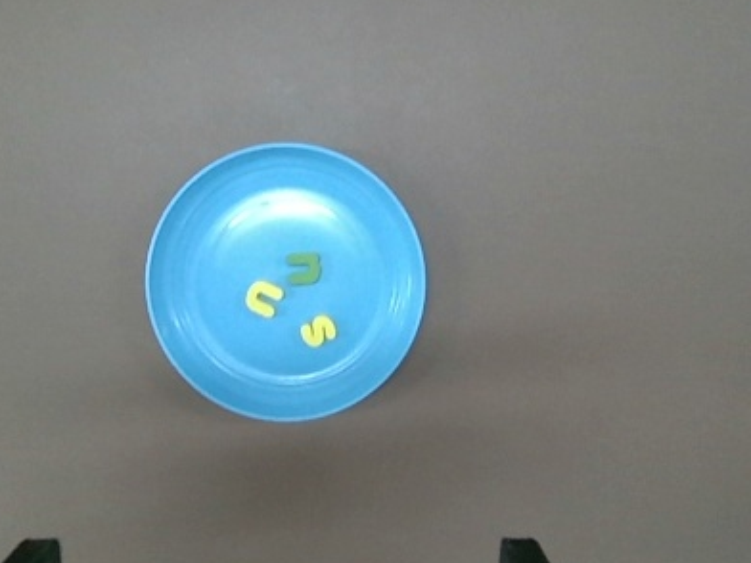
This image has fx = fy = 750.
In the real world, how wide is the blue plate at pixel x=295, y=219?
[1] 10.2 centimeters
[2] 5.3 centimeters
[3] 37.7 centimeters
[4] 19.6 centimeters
[4] 19.6 centimeters
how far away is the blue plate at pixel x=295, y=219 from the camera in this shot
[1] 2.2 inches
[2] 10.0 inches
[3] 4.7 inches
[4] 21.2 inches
[4] 21.2 inches
